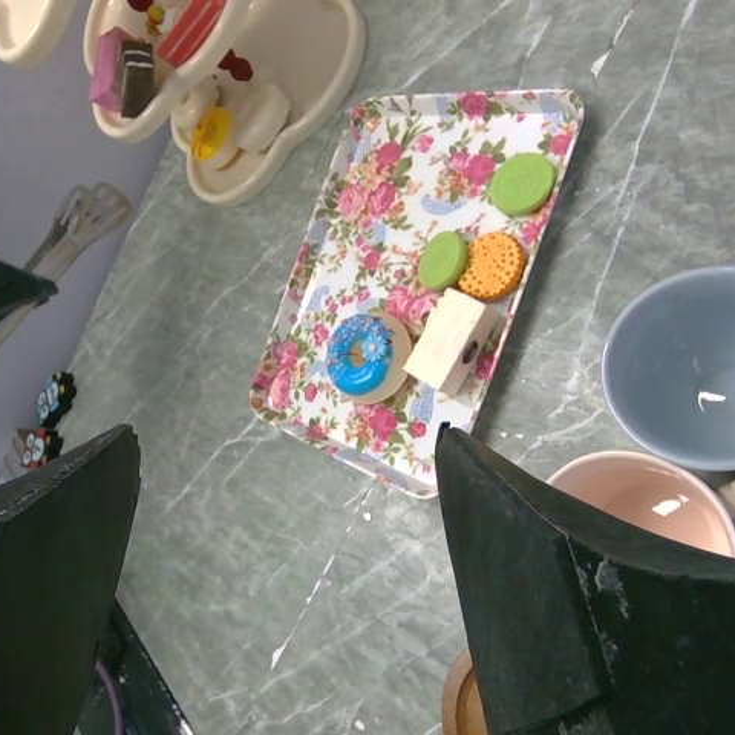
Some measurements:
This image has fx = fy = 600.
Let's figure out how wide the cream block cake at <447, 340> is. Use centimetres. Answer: 3.9
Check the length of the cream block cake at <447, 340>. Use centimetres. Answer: 6.4
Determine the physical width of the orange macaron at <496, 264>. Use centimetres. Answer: 4.0
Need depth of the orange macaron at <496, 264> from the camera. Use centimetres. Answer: 41.0
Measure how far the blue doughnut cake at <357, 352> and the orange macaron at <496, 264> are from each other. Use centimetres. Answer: 11.7
